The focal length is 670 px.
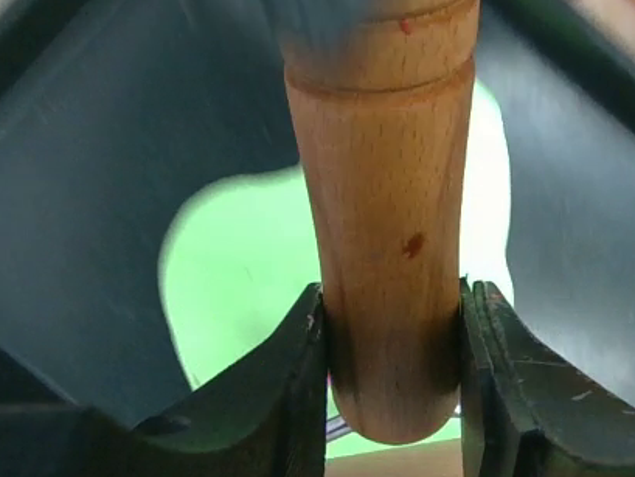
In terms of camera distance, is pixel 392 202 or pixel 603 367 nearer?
pixel 392 202

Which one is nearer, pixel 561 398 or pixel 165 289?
pixel 561 398

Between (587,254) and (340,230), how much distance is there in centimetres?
17.0

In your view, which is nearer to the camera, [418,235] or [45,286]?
[418,235]

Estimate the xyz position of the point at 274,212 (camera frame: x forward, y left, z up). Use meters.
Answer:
(0.254, 0.015, 0.010)

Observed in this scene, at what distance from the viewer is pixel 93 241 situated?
260 millimetres

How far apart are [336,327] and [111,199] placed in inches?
6.27

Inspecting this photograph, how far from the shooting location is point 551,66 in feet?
0.811

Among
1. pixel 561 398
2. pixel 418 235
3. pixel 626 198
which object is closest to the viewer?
pixel 561 398

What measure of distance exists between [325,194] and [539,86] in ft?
0.566

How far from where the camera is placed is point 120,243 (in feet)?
0.852

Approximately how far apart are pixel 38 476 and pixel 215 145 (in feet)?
0.749

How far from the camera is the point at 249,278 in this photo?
9.99 inches

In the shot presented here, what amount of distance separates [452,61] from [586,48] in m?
0.171

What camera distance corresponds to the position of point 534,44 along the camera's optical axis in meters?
0.247

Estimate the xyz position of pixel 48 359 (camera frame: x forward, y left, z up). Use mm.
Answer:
(262, 97, -44)

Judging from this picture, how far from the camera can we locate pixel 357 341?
0.126 m

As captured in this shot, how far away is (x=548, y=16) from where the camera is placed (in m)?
0.237

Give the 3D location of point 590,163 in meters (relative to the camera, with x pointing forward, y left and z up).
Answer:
(0.247, -0.106, 0.029)

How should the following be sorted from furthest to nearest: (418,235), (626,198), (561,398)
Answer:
1. (626,198)
2. (418,235)
3. (561,398)

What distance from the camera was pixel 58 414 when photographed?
0.121ft

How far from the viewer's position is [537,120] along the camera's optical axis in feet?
0.815
